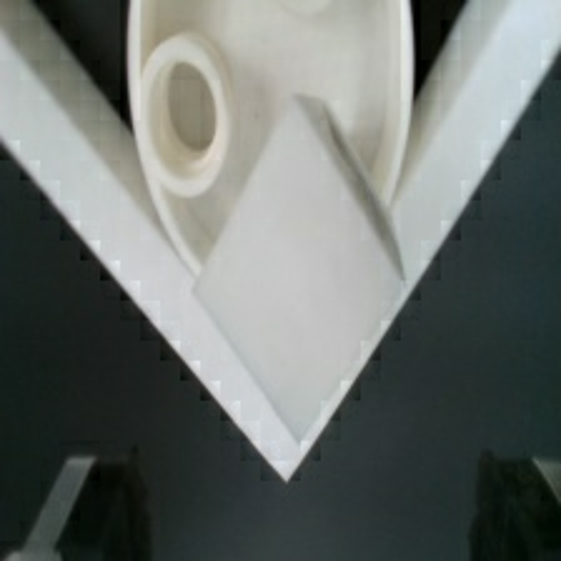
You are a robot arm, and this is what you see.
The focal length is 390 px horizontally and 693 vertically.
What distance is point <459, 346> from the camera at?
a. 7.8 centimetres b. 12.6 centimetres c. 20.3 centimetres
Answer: c.
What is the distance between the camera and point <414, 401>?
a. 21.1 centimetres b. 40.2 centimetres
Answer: a.
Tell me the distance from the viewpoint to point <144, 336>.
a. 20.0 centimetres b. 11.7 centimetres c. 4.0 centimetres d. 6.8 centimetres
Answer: a.
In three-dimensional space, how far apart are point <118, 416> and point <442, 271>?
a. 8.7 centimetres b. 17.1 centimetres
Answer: b.
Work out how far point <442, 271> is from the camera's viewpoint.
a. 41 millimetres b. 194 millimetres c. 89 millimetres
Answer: b.
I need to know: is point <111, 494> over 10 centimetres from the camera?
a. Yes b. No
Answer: b.
